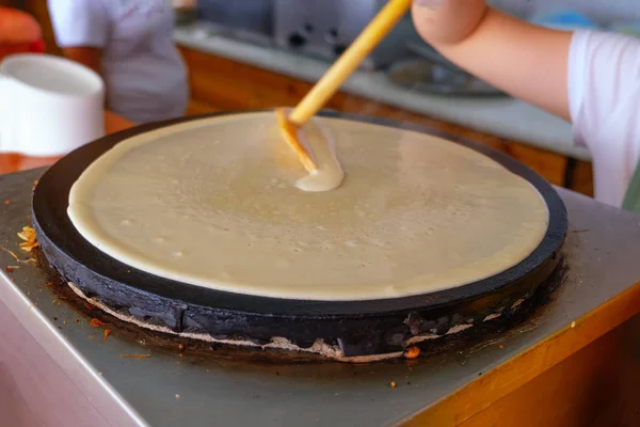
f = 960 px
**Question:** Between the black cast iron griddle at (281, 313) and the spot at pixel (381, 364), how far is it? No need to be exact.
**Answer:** about 9 centimetres

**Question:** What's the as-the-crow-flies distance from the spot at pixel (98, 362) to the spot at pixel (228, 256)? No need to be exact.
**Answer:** about 13 centimetres

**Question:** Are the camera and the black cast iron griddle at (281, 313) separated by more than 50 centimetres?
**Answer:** yes

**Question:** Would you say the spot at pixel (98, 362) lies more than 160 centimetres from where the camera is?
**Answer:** no

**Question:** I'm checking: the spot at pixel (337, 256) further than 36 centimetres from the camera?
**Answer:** yes

